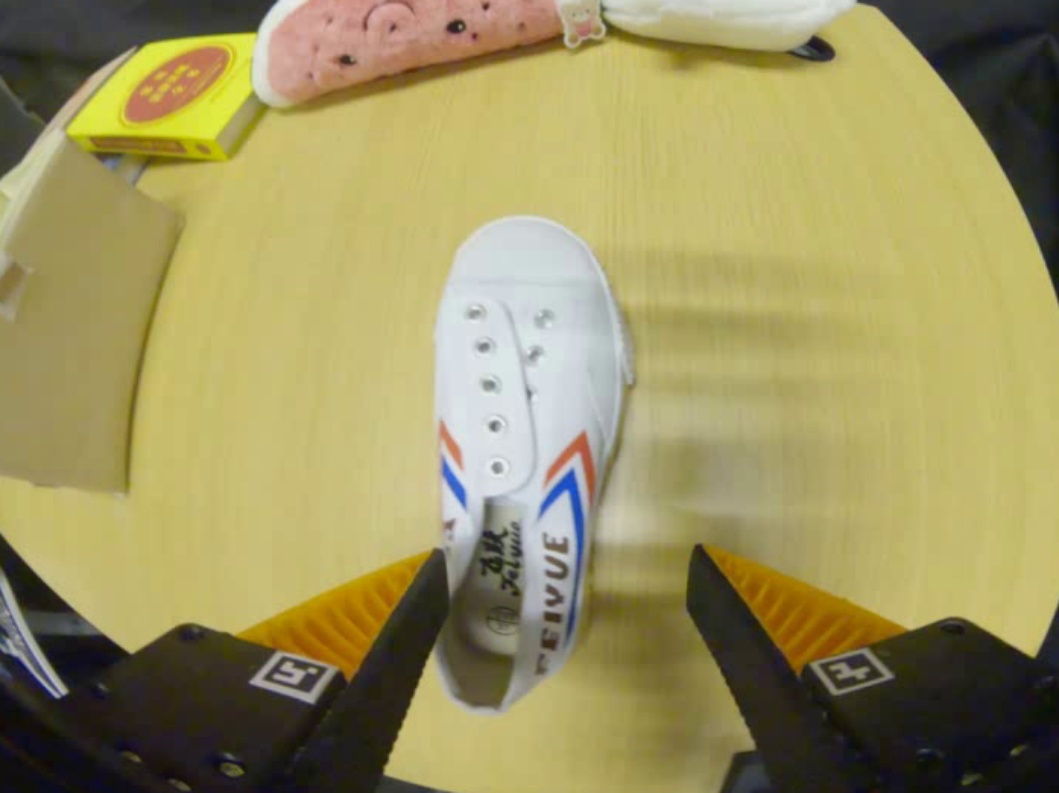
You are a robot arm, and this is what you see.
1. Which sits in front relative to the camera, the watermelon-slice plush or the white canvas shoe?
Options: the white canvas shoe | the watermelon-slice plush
the white canvas shoe
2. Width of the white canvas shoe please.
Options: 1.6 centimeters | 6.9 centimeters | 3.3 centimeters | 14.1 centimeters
6.9 centimeters
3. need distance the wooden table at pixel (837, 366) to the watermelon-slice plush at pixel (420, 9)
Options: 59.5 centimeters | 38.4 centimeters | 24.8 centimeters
38.4 centimeters
